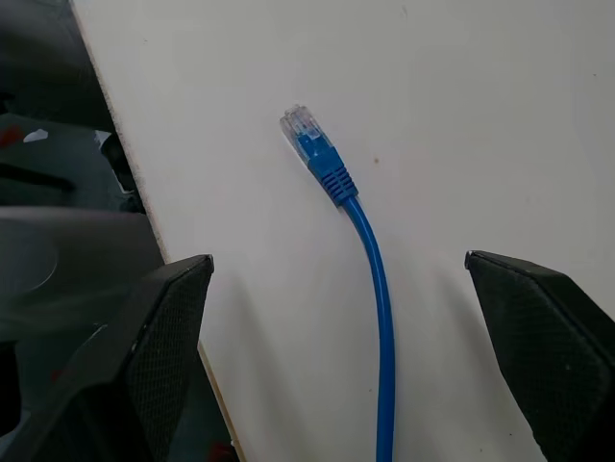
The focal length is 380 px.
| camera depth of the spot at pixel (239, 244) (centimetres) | 14.9 |
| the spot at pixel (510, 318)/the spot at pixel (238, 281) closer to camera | spot at pixel (510, 318) |
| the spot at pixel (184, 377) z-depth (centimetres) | 8.1 |
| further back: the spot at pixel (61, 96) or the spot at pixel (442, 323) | spot at pixel (61, 96) |
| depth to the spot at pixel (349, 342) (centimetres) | 13.7 |
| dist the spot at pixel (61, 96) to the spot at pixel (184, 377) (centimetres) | 41.3 |
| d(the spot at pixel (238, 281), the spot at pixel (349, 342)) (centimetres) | 4.6 |
